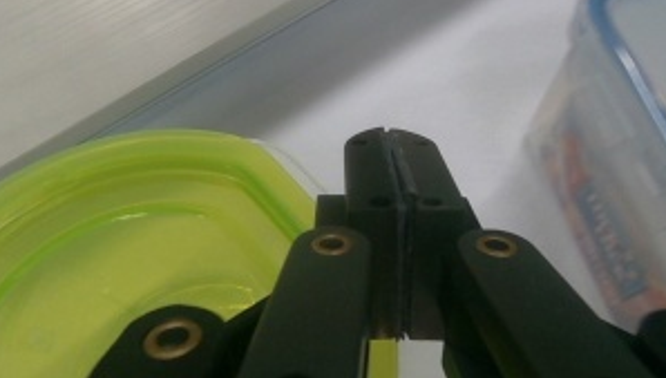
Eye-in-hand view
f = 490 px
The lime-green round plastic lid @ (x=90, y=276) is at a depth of 16.0 centimetres.
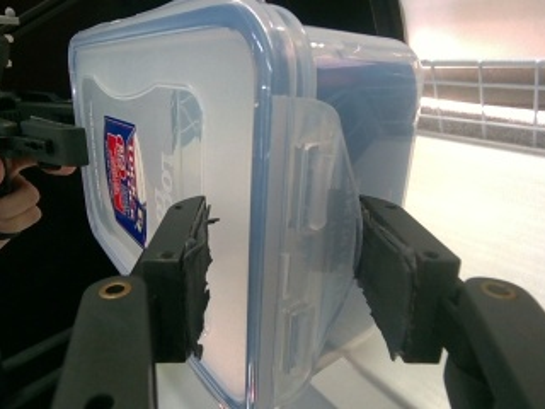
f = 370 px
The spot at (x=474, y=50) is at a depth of 148.4 centimetres.
